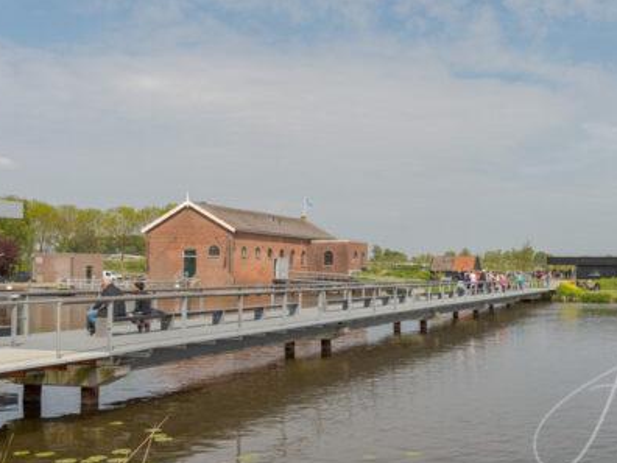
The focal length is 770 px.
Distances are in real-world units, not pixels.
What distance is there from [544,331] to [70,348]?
25727 mm

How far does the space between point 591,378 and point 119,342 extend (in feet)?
40.1

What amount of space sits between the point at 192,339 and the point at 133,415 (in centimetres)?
232

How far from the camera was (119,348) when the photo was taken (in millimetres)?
15940

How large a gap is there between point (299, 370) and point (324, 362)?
6.86ft

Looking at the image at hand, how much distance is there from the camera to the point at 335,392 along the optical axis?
19.4 metres

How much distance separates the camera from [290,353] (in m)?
25.5

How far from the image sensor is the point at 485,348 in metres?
29.2

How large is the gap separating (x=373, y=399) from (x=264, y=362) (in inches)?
288

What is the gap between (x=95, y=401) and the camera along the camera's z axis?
16.1m

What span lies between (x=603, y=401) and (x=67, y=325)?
21953mm

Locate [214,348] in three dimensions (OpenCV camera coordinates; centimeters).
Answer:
(-216, 275, 1855)

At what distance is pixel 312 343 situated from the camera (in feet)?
98.7

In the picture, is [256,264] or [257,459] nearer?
[257,459]

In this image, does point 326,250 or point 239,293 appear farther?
point 326,250

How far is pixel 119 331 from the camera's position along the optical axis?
1654 centimetres

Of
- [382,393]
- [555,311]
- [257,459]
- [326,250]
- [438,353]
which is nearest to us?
[257,459]

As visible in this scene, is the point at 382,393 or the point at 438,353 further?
the point at 438,353

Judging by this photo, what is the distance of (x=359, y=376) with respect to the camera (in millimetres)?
22208

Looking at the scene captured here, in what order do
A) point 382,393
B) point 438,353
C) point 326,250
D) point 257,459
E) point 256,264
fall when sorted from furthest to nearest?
1. point 326,250
2. point 256,264
3. point 438,353
4. point 382,393
5. point 257,459

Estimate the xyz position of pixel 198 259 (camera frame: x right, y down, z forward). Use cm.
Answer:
(-794, 209, 5837)

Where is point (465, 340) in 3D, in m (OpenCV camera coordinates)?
(6.69, 4.67, 32.49)

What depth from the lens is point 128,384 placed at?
19.6m
